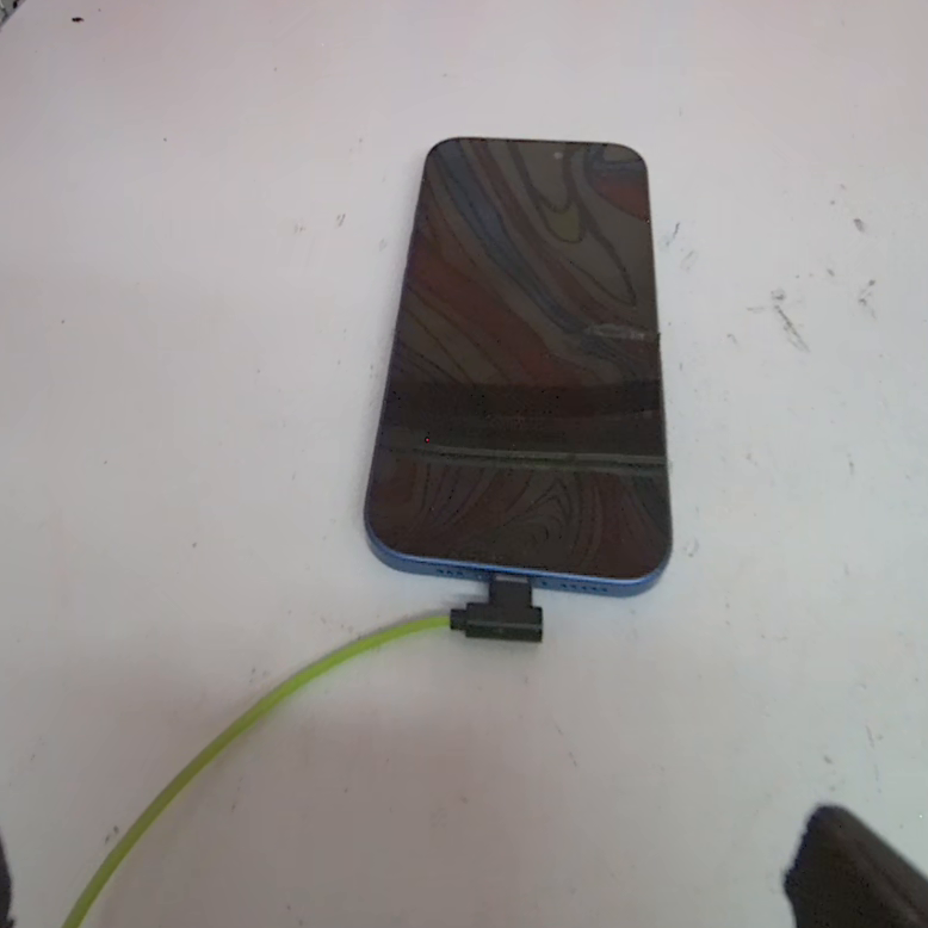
Q: The blue-edged phone at x=523, y=437 is how far from the camera? Round it. Don't use digits.
A: twenty centimetres
Q: Measure the width of the blue-edged phone at x=523, y=437 from the image. Round it. Don't use digits.
A: seven centimetres
Q: How far away does the small plug at x=506, y=616 sit from the point where this was shot? Round it. Don't use digits.
A: seventeen centimetres
